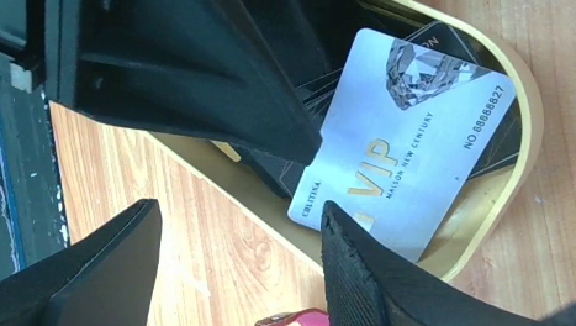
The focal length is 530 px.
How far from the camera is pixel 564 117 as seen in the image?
0.19 metres

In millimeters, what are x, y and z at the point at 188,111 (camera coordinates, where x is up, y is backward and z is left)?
(17, -171, 33)

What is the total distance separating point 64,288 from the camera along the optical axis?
83 mm

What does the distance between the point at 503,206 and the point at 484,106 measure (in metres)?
0.04

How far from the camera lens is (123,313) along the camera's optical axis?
0.11 m

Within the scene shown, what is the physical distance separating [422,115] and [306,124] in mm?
44

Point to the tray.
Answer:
(492, 201)

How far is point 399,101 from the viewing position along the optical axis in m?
0.19

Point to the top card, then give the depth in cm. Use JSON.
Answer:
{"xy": [406, 147], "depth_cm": 19.3}

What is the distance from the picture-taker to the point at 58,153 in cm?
35.7

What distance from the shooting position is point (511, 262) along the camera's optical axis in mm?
207

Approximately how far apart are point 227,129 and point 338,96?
44 millimetres

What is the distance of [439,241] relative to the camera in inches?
8.38

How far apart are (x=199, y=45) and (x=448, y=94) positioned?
8.4cm

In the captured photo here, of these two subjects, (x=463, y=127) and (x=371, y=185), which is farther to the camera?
(x=371, y=185)

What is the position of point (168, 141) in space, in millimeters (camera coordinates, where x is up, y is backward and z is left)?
(10, -240, 55)

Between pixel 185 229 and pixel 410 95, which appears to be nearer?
pixel 410 95

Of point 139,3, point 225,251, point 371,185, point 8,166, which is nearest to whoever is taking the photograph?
point 139,3

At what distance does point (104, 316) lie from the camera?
95mm
